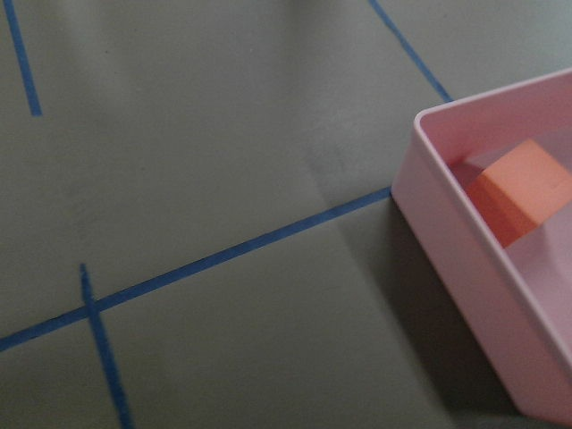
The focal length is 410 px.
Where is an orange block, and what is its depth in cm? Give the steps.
Pixel: (525, 187)
Endpoints: (499, 158), (544, 221)
Size in the image = sqrt((544 - 499)^2 + (221 - 158)^2) = 77 px
Real size ≈ 6.1 cm
Distance from the camera = focal length * real size / size in the image = 410 * 6.1 / 77 = 32.5 cm
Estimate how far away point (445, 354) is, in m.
0.337
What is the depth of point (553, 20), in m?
0.507
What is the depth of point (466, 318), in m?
0.346
